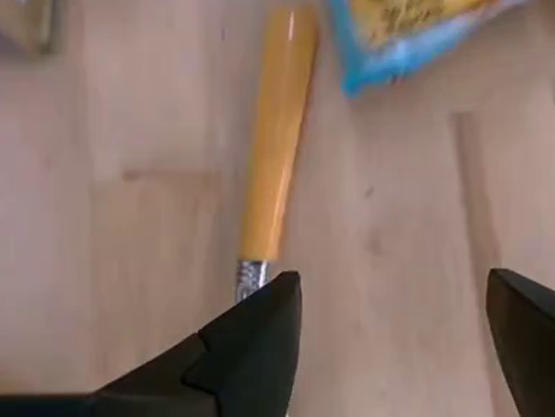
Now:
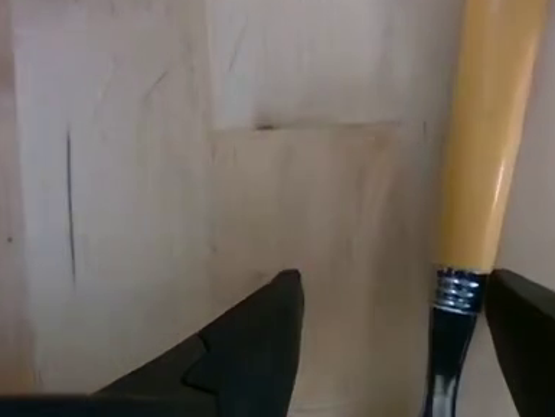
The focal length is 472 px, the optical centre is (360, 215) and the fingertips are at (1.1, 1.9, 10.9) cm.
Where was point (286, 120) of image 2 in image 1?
[143, 172]
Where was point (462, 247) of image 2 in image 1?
[256, 244]
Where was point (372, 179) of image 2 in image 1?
[202, 207]
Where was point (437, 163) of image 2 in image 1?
[245, 195]
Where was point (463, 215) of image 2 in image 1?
[256, 224]
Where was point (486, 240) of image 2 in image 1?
[271, 236]
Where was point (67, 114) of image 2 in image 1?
out of view
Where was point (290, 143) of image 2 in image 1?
[146, 187]
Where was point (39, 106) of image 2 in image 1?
out of view
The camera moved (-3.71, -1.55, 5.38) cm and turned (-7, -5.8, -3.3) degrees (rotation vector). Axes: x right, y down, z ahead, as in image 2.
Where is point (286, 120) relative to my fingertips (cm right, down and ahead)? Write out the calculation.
Match in image 1: (143, 172)
Lens distortion: small
With the camera's turn undone = (143, 172) rotated by (7, 5.8, 3.3) degrees = (199, 105)
Disparity in x = 199 - 286 = -87 px
Pixels from centre = 199 - 360 = -161 px
Depth = (focal length * move right - pixels from centre * move ahead) / disparity = (472 * (-3.71) - (-161) * 5.38) / (-87) = (-1751.12 - (-866.18)) / (-87) = -884.94 / (-87) = 10.2 cm
Right of the camera = (x - centre x) * depth / focal length = (286 - 360) * 10.2 / 472 = -1.6 cm
Down from the camera = (y - centre y) * depth / focal length = (120 - 215) * 10.2 / 472 = -2.1 cm
From the fingertips = (right, down, depth) - fingertips = (-1.6, -2.1, 10.2) - (1.1, 1.9, 10.9) = (-2.7, -4.0, -0.7) cm
Between the fingers? no
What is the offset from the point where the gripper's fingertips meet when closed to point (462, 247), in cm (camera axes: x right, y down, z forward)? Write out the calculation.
Match in image 1: (256, 244)
Lens distortion: small
With the camera's turn undone = (256, 244) rotated by (7, 5.8, 3.3) degrees = (305, 182)
Disparity in x = 305 - 462 = -157 px
Pixels from centre = 305 - 360 = -55 px
Depth = (focal length * move right - pixels from centre * move ahead) / disparity = (472 * (-3.71) - (-55) * 5.38) / (-157) = (-1751.12 - (-295.9)) / (-157) = -1455.22 / (-157) = 9.3 cm
Right of the camera = (x - centre x) * depth / focal length = (462 - 360) * 9.3 / 472 = 2.0 cm
Down from the camera = (y - centre y) * depth / focal length = (247 - 215) * 9.3 / 472 = 0.6 cm
From the fingertips = (right, down, depth) - fingertips = (2.0, 0.6, 9.3) - (1.1, 1.9, 10.9) = (0.9, -1.3, -1.6) cm
Between the fingers? maybe
